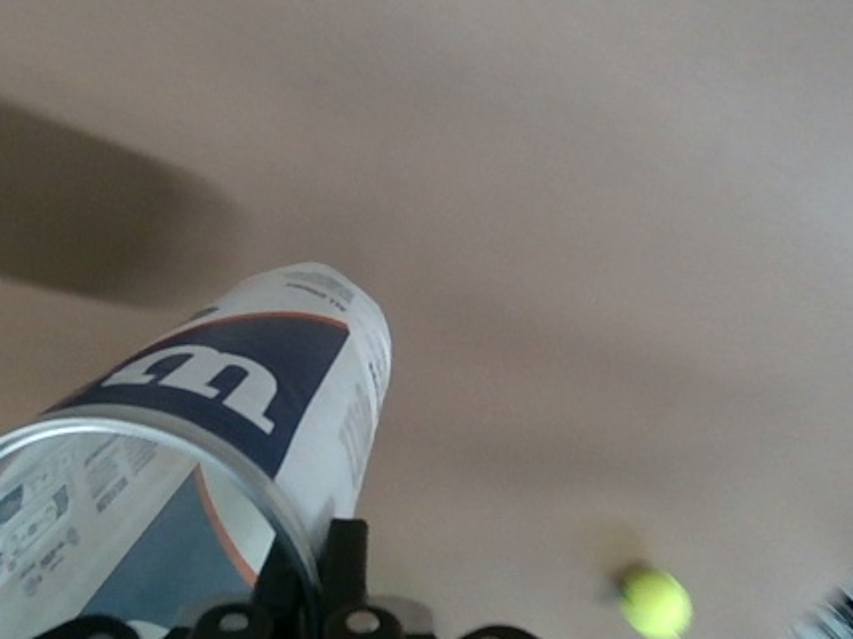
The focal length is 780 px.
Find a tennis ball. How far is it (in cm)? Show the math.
Position in the image: (653, 597)
Edge pixels: (625, 574), (684, 633)
Apparent size = √((684 - 625)² + (633 - 574)²) = 83 px
Physical size ≈ 8.2 cm
Distance from the camera = focal length × physical size / apparent size = 780 × 8.2 / 83 = 77.1 cm
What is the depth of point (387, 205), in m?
0.413
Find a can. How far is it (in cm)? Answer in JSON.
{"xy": [137, 503], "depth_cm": 20.8}
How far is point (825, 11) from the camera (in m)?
0.459
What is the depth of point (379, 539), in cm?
59.3
